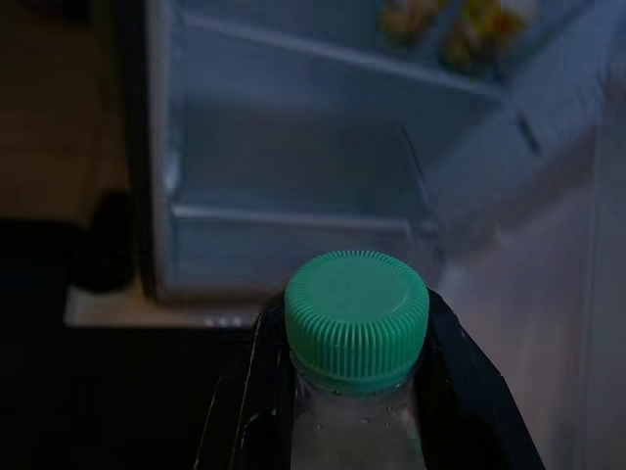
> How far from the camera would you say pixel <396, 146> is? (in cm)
approx. 64.2 cm
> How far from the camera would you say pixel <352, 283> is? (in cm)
approx. 7.6 cm
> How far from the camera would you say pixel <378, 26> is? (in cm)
approx. 47.6 cm
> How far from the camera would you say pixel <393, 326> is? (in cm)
approx. 6.7 cm
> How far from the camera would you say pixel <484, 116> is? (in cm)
approx. 51.6 cm
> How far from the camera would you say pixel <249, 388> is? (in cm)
approx. 6.7 cm
